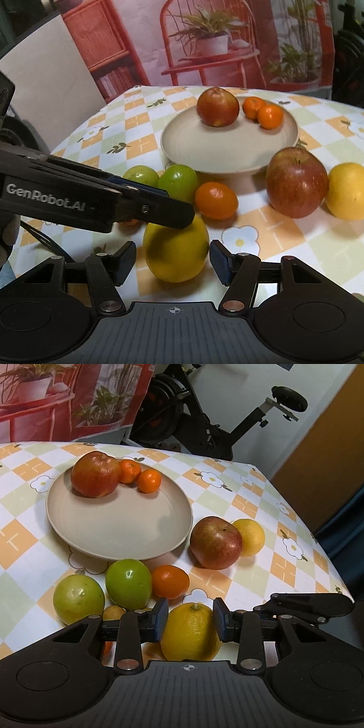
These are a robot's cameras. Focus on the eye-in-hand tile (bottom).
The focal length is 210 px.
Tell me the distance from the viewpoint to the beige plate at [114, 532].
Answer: 25.2 centimeters.
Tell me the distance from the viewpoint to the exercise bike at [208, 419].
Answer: 97.9 centimeters.
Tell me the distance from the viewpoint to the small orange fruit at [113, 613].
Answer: 17.1 centimeters.
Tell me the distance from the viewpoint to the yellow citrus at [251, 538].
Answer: 27.6 centimeters.
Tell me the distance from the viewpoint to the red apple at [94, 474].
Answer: 23.9 centimeters.
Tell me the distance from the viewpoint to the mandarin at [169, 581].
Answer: 20.9 centimeters.
